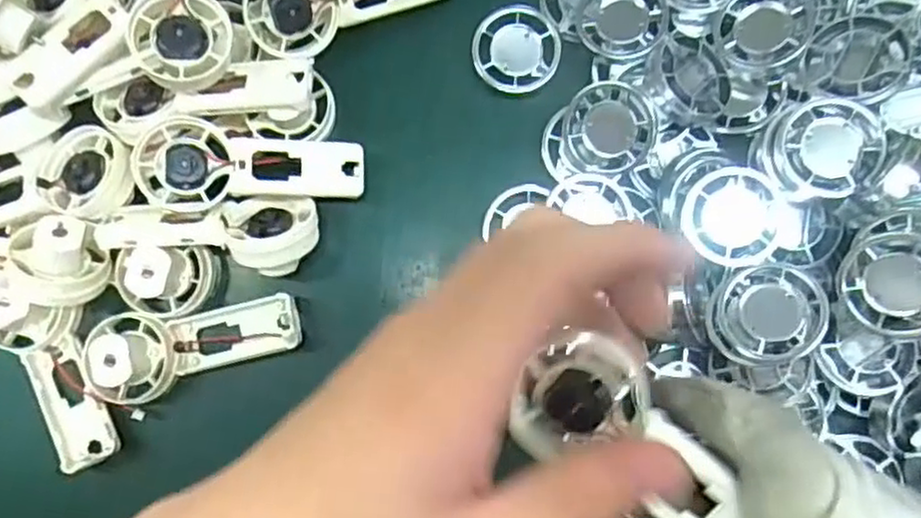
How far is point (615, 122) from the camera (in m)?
0.30
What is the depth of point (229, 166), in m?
0.30
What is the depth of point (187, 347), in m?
0.30
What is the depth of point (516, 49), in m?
0.32
